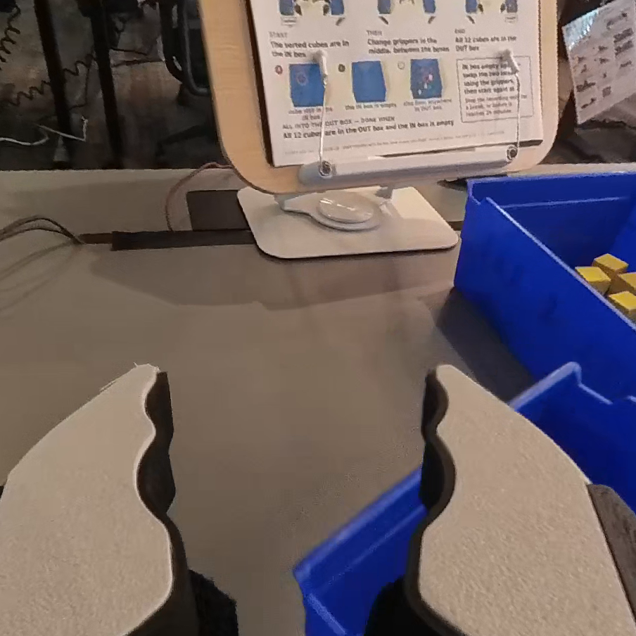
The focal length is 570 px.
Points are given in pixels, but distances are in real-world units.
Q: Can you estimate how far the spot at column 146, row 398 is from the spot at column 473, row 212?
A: The estimated distance from the spot at column 146, row 398 to the spot at column 473, row 212 is 0.462 m.
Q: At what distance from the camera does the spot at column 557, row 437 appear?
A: Relative to the camera, the spot at column 557, row 437 sits at a depth of 0.364 m.
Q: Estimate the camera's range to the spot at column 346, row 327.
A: The distance between the lens and the spot at column 346, row 327 is 0.509 m.
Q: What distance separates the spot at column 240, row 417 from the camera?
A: The camera is separated from the spot at column 240, row 417 by 0.404 m.
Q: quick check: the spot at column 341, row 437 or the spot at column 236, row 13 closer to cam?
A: Between the spot at column 236, row 13 and the spot at column 341, row 437, the nearer to the camera turns out to be the spot at column 341, row 437.
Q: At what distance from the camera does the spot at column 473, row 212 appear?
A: Looking through the camera, the spot at column 473, row 212 is about 0.528 m away.
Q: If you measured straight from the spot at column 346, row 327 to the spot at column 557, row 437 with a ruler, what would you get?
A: Measured in 3D, the distance from the spot at column 346, row 327 to the spot at column 557, row 437 is 0.206 m.
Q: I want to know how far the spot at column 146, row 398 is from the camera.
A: The spot at column 146, row 398 is at a depth of 0.109 m.
